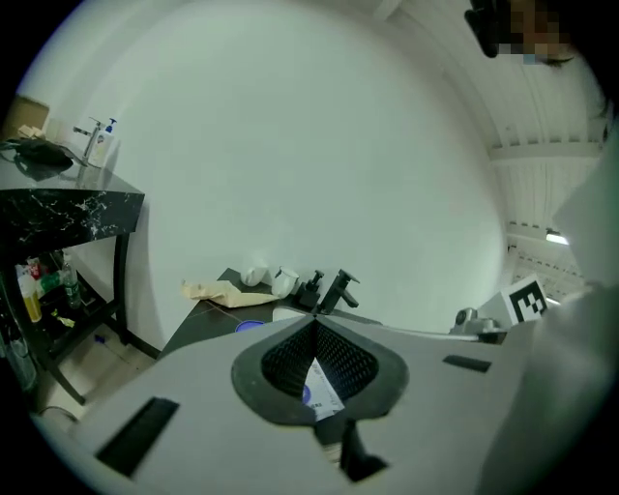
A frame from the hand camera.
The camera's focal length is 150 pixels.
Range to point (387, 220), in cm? about 57.8 cm
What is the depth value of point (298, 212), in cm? about 50.1 cm
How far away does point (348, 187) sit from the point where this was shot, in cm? about 52.0 cm
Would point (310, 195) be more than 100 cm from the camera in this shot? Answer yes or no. no
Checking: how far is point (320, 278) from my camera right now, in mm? about 570 mm
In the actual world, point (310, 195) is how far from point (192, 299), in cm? about 45.8 cm
